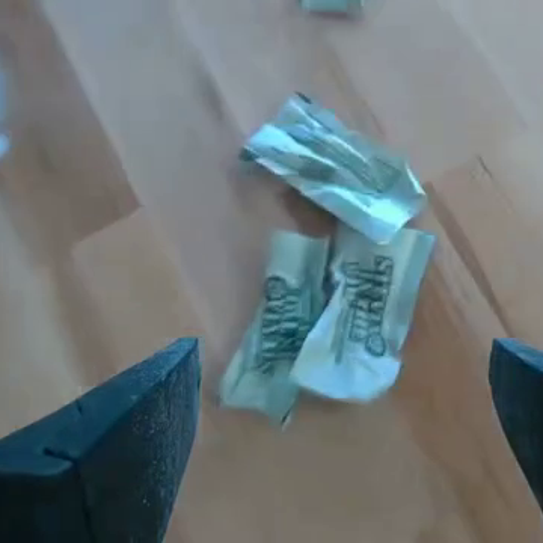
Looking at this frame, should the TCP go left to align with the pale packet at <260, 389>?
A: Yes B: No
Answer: A: Yes
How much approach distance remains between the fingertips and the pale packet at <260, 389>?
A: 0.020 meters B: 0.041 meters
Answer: B: 0.041 meters
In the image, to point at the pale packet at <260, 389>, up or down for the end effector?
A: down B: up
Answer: A: down
